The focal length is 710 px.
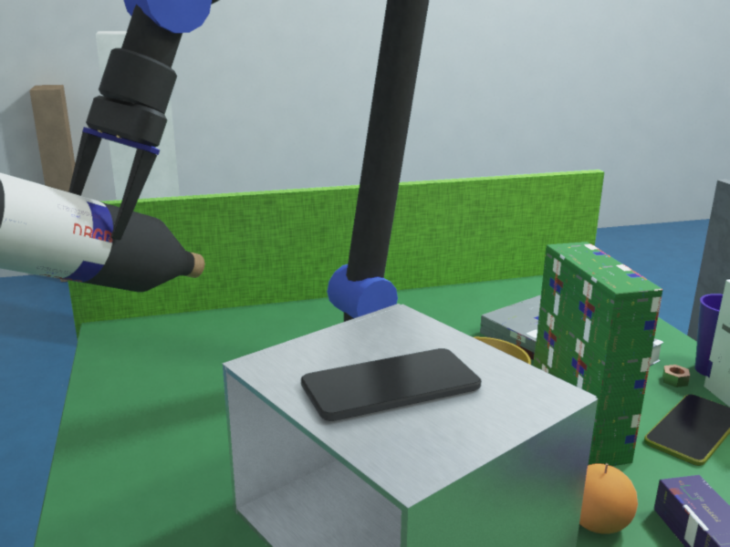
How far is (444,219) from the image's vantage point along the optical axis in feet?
4.219

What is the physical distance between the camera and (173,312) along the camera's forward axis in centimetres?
121.0

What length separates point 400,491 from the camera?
512mm

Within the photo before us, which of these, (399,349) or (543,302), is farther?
(543,302)

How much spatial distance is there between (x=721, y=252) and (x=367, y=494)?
1038 millimetres

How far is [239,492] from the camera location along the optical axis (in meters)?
0.740

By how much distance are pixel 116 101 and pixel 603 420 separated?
63.1cm

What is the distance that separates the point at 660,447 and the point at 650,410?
9.2 centimetres

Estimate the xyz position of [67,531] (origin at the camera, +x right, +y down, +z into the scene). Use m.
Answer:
(-0.303, 0.262, 0.721)

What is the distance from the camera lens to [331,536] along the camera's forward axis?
707 millimetres

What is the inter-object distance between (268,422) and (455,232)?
2.183 feet

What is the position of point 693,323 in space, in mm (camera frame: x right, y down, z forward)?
(718, 109, 1551)

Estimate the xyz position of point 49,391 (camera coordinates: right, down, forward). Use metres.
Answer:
(-0.986, 0.370, 2.216)

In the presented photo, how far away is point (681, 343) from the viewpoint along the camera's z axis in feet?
3.674

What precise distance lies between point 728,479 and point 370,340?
445 mm

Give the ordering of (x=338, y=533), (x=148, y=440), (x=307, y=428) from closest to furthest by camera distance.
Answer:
(x=307, y=428) → (x=338, y=533) → (x=148, y=440)

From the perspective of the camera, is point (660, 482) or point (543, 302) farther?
point (543, 302)

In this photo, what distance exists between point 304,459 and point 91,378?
1.284 feet

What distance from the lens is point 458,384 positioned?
638 millimetres

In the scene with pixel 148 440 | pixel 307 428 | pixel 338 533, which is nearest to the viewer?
pixel 307 428

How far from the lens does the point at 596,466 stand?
72.6 cm

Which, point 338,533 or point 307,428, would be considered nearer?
point 307,428

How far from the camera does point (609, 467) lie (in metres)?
0.725
